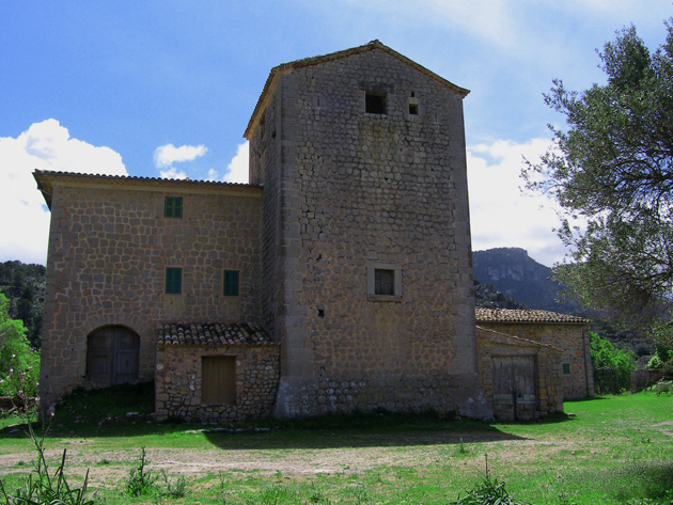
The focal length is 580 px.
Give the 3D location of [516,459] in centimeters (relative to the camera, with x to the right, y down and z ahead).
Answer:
(334, 385, 1070)

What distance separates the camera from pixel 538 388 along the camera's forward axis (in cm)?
1953

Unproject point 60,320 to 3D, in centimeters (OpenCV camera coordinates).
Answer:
(-850, 210, 1771)

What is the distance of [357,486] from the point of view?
8.12m

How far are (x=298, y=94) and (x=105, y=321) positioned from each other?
9.42 m

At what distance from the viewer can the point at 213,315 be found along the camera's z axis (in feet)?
63.0

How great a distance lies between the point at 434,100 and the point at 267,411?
11648 mm

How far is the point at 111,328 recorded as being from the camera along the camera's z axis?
18.4 meters

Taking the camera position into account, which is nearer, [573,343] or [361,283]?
[361,283]

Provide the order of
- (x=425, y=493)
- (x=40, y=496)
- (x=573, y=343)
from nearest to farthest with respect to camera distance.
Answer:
(x=40, y=496), (x=425, y=493), (x=573, y=343)

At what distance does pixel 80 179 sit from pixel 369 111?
9.61 metres

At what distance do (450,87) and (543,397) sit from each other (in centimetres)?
1110

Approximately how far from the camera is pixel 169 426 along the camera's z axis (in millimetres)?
15383

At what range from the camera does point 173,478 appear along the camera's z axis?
854 cm

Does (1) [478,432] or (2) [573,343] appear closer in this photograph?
(1) [478,432]

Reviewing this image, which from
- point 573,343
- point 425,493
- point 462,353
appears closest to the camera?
point 425,493

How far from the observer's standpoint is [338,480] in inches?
339

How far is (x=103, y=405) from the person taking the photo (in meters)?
16.7

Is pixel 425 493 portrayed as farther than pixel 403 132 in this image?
No

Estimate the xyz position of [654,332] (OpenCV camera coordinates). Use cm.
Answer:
(618, 156, 1129)

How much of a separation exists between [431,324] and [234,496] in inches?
468

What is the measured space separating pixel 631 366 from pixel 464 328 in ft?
106

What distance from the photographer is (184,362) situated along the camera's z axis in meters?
16.4
